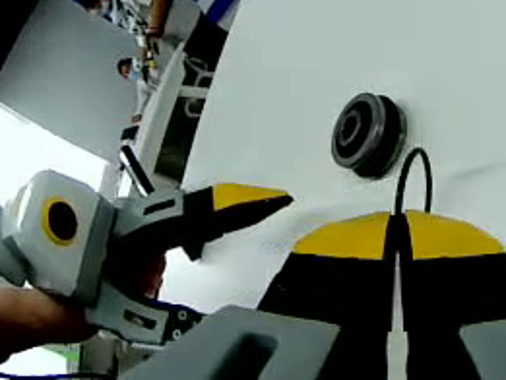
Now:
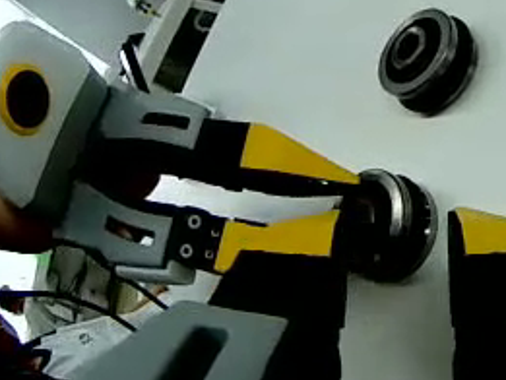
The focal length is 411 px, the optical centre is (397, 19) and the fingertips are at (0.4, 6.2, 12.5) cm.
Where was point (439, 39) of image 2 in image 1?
[370, 118]
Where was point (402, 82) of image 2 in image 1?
[348, 156]
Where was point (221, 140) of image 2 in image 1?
[198, 203]
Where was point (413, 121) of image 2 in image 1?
[364, 184]
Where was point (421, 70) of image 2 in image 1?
[361, 144]
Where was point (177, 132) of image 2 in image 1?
[169, 210]
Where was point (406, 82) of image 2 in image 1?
[350, 156]
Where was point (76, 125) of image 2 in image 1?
[98, 233]
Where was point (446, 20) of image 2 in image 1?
[375, 100]
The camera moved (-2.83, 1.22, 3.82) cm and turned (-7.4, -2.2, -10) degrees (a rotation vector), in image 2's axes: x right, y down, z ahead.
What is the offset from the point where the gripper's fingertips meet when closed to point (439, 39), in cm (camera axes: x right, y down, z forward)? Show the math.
In image 1: (370, 118)
Lens distortion: small
Without the rotation = (370, 118) rotated by (7.4, 2.2, 10) degrees = (374, 59)
Disparity in x = 374 − 439 = -65 px
Pixels from centre = 374 − 397 = -23 px
Depth = (focal length × move right − pixels from centre × move ahead) / disparity = (411 × (-2.83) − (-23) × 3.82) / (-65) = (-1163.13 − (-87.86)) / (-65) = -1075.27 / (-65) = 16.5 cm
Right of the camera = (x − centre x) × depth / focal length = (439 − 397) × 16.5 / 411 = 1.7 cm
Down from the camera = (y − centre y) × depth / focal length = (39 − 19) × 16.5 / 411 = 0.8 cm
Offset = (right, down, depth) − fingertips = (1.7, 0.8, 16.5) − (0.4, 6.2, 12.5) = (1.3, -5.4, 4.0) cm
Would closing now pinch that exact spot? no
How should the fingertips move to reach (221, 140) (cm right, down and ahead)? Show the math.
In image 1: (198, 203)
Lens distortion: too large to triangulate
Depth ≈ 14.9 cm
Right of the camera ≈ -7.0 cm
Down from the camera ≈ 4.8 cm
Offset = (right, down, depth) − fingertips = (-7.0, 4.8, 14.9) − (0.4, 6.2, 12.5) = (-7.4, -1.4, 2.4) cm
Would closing now pinch that exact spot? no
